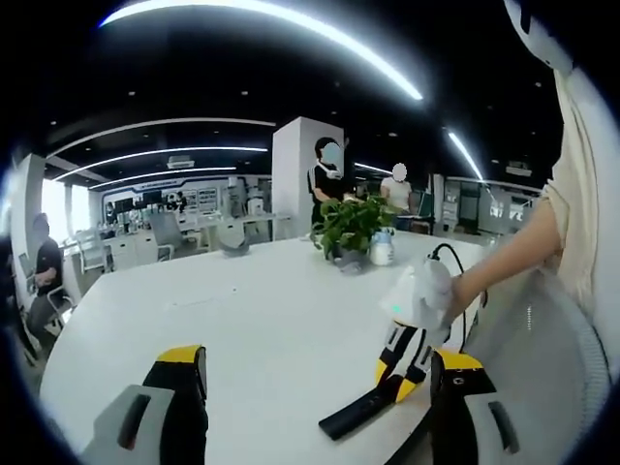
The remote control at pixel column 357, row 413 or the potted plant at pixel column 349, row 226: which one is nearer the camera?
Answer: remote control
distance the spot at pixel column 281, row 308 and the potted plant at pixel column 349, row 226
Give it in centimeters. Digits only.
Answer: 46.9
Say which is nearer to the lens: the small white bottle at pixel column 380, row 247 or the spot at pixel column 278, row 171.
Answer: small white bottle at pixel column 380, row 247
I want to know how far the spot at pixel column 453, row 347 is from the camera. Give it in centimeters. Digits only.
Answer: 31.8
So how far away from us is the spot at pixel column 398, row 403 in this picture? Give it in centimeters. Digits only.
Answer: 22.1
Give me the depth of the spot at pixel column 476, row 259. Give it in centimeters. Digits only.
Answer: 89.8
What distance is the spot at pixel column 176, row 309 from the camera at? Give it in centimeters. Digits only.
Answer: 45.1
